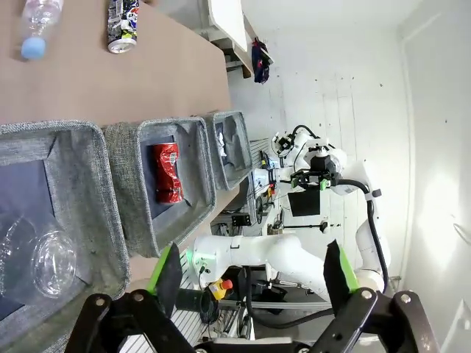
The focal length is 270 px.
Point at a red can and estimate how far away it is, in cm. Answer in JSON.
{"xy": [166, 172], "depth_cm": 51.0}
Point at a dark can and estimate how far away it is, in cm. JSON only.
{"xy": [123, 26], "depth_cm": 37.2}
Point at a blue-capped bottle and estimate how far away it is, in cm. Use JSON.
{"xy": [36, 21], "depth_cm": 20.7}
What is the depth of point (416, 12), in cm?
210.0
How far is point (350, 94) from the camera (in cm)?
314.8
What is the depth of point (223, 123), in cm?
93.5
